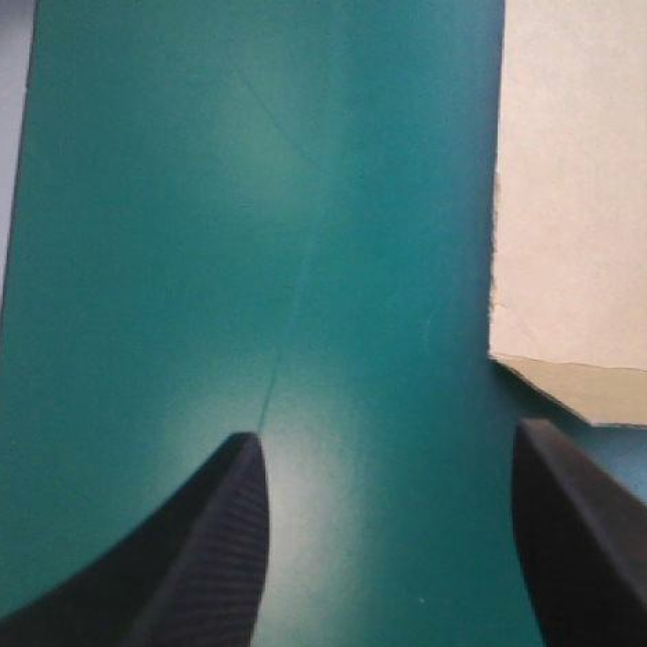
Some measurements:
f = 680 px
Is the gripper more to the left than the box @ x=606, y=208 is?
Yes.

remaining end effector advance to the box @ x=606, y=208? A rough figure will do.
22 cm.

